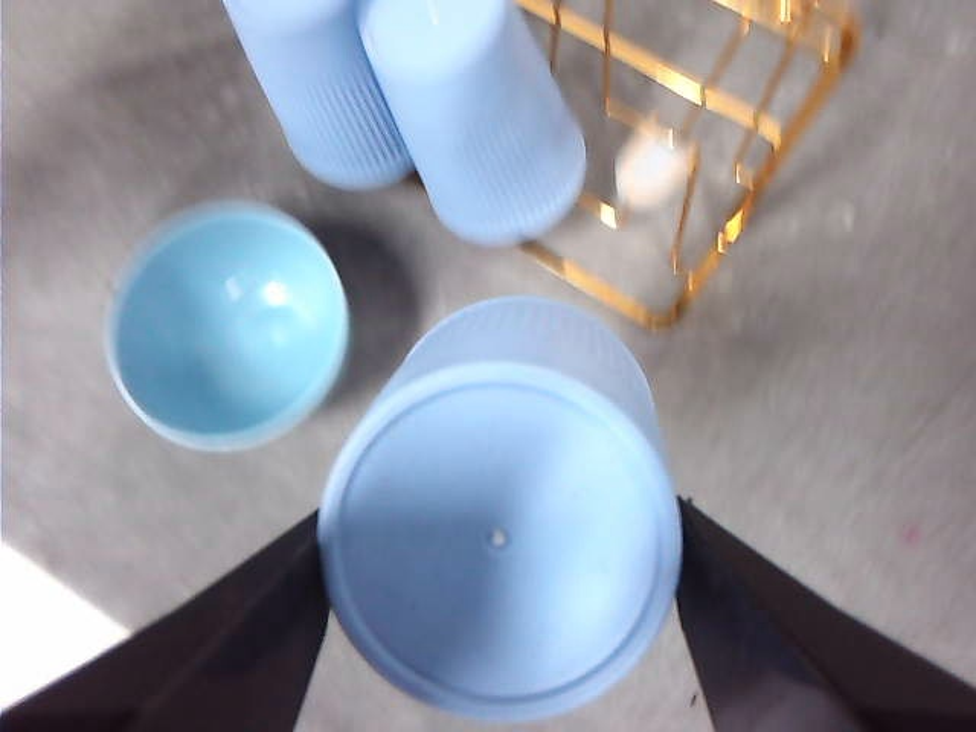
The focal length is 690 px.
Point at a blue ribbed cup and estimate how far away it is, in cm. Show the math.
Pixel: (500, 581)
Edges: (322, 555), (666, 473)
Size in pixels = sqrt((666 - 322)**2 + (555 - 473)**2) = 354 px
Actual size ~ 5.2 cm
Depth = focal length * actual size / size in pixels = 690 * 5.2 / 354 = 10.1 cm
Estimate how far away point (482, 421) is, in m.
0.098
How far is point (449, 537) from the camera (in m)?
0.101
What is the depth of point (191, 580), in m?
0.372
